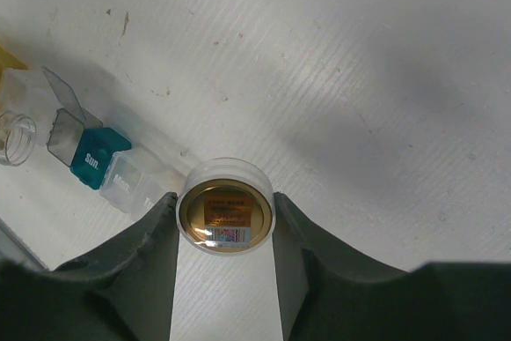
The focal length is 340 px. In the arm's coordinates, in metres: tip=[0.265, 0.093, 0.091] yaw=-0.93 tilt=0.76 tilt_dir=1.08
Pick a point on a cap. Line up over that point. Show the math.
Cap: pixel (225, 207)
Spot straight below the gripper: (227, 199)
Offset right in the picture ~ 0.005 m
Offset up in the picture ~ 0.002 m
Picture right, in the arm's axes = (cos(yaw), sin(yaw)) = (cos(-0.93), sin(-0.93)) = (0.598, -0.802)
Picture up, in the arm's axes = (-sin(yaw), cos(yaw)) = (0.802, 0.598)
Move = offset right * picture right + offset up * picture up = 0.005 * (0.598, -0.802) + 0.002 * (0.802, 0.598) = (0.005, -0.003) m
Goal = tip + move = (0.265, 0.093) + (0.005, -0.003) = (0.270, 0.090) m
Length of the move = sqrt(0.005**2 + (-0.003)**2) = 0.006 m
Lined up to begin with (within 0.02 m)? 0.006 < 0.02, so yes
